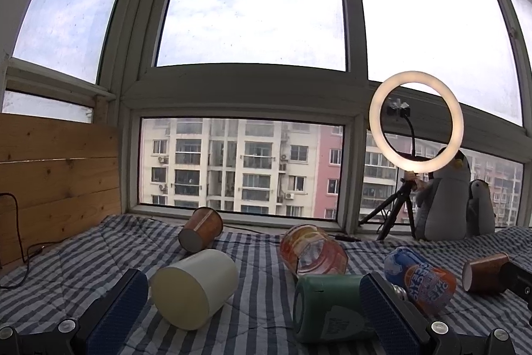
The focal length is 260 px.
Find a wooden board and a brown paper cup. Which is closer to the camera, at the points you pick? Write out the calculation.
Wooden board: at (36, 182), depth ≈ 38.9 cm
Brown paper cup: at (202, 227), depth ≈ 47.9 cm
Depths: 38.9 < 47.9
Answer: wooden board
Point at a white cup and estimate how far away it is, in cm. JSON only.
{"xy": [189, 290], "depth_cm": 23.9}
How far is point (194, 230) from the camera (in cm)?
46.2
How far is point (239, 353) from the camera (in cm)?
21.6
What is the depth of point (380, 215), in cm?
68.1
